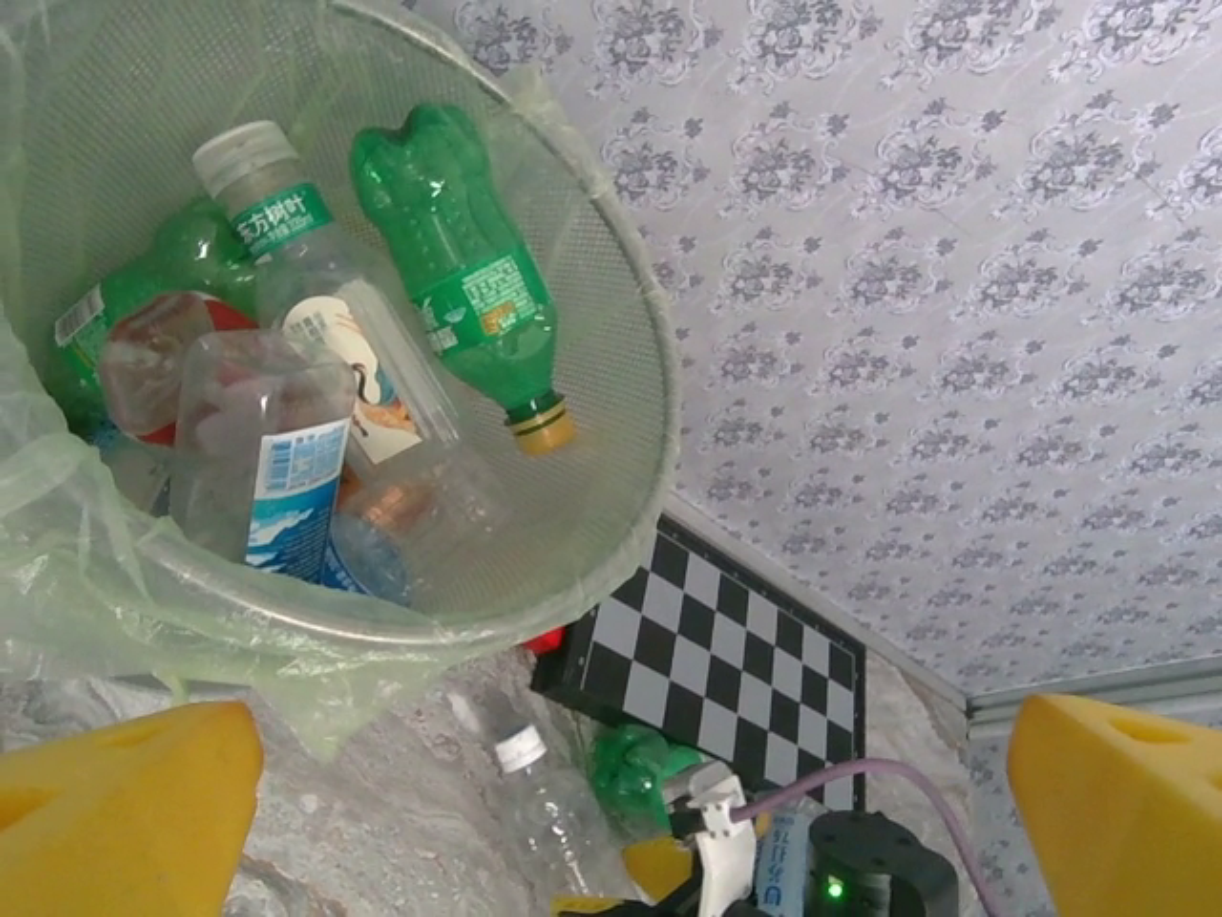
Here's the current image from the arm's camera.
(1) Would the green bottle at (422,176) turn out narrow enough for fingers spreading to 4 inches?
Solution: Yes.
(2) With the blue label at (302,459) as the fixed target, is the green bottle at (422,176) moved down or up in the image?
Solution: Down.
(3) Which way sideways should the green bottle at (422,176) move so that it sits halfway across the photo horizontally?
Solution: Right.
